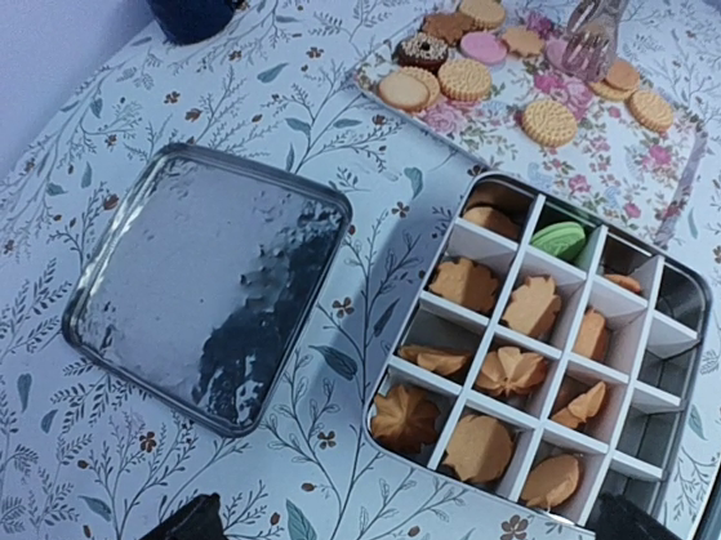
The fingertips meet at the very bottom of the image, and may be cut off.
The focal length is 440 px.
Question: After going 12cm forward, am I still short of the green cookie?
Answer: yep

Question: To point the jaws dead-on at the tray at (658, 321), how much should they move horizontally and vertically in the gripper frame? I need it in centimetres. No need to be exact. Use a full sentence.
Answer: The sideways and vertical offset from the gripper's axis to the tray at (658, 321) is 16cm right and 3cm down.

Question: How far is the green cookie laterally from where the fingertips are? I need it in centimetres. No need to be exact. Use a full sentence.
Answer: The left-right offset of the green cookie with respect to the end effector is 10cm right.

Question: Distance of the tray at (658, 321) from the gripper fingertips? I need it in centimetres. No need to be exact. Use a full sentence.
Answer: The gap between the jaw tips and the tray at (658, 321) is about 22cm.

